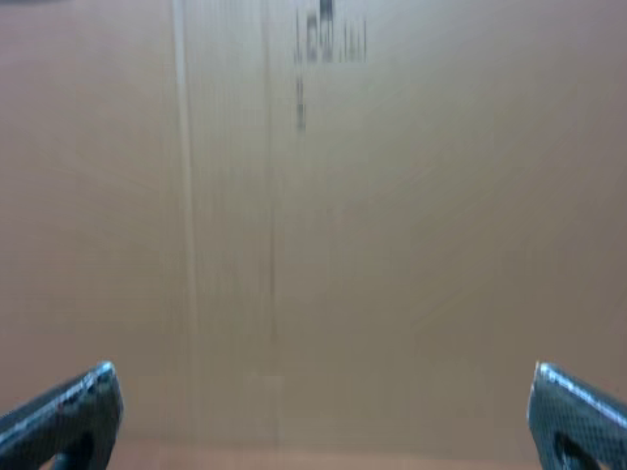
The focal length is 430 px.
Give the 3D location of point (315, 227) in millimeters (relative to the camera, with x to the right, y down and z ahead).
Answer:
(4, -11, 662)

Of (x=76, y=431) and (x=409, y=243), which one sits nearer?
(x=76, y=431)

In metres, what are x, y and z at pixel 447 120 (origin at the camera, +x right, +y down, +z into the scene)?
(0.195, -0.167, 0.612)

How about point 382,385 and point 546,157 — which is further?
point 382,385

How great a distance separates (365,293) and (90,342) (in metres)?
0.491

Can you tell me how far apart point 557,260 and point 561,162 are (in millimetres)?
140

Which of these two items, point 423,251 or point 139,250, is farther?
point 139,250

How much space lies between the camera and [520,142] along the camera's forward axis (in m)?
0.596

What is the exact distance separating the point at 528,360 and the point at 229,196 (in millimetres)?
523

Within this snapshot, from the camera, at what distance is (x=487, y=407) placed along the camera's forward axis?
639 millimetres

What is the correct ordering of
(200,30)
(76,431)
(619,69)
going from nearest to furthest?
(76,431) → (619,69) → (200,30)

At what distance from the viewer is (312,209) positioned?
26.00 inches

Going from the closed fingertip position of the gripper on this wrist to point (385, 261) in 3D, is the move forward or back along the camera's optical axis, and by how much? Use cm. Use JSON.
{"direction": "forward", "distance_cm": 55.2}

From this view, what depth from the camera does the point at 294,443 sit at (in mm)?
697

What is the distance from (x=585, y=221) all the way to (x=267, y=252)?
47.2 centimetres

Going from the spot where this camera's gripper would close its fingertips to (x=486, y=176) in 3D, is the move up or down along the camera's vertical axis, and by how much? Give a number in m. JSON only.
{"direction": "up", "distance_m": 0.119}

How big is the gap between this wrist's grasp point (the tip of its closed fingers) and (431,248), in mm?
566

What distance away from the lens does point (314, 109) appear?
25.45 inches

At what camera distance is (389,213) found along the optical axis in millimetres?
639

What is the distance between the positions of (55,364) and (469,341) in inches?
28.22

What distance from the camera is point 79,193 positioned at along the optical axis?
730 mm

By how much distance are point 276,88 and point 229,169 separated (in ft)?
0.479

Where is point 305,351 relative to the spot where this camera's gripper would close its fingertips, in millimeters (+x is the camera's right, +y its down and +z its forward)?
(-15, 153, 587)

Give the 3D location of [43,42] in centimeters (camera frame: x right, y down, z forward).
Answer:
(-45.3, -32.4, 71.4)

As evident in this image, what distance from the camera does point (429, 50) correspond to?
0.607 m

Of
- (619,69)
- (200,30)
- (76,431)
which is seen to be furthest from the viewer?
(200,30)

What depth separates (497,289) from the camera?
0.621m
